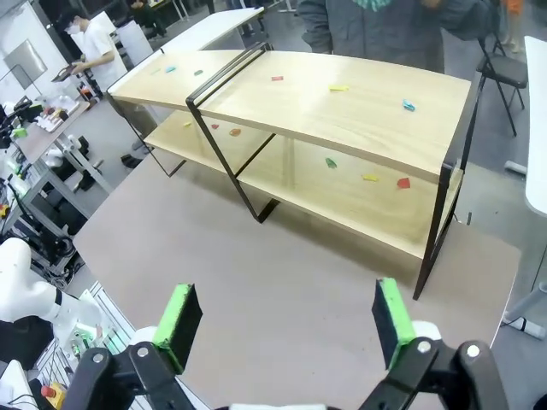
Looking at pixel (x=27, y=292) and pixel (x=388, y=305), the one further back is pixel (x=27, y=292).
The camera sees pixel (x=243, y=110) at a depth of 0.437 meters.
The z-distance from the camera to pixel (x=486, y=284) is 0.487 meters.
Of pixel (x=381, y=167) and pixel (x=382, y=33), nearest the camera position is pixel (x=381, y=167).
